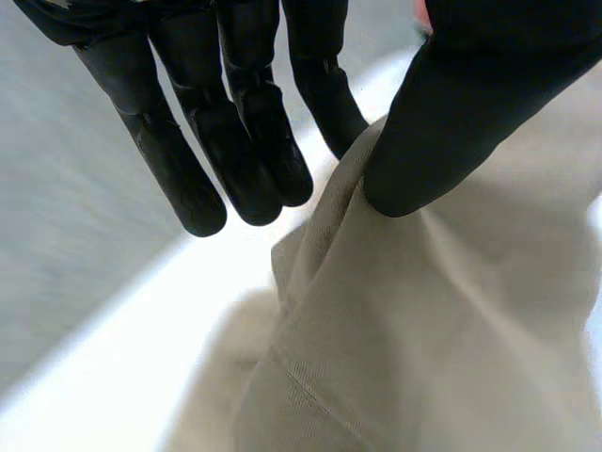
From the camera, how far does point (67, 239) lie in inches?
21.55

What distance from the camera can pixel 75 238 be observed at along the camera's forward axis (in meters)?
0.555

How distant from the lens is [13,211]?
499 mm

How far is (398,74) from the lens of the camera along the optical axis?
0.730 meters

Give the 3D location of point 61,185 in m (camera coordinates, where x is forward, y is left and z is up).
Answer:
(0.529, 0.347, 0.062)

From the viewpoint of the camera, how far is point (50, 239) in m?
0.533

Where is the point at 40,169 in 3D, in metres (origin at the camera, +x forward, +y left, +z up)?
(0.509, 0.363, 0.082)

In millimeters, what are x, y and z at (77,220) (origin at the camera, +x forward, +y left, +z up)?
(552, 337, 13)

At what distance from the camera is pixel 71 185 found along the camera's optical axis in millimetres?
537

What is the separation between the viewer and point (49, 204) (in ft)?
1.719

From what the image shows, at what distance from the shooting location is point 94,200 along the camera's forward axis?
560 mm

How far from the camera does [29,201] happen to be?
1.668 ft
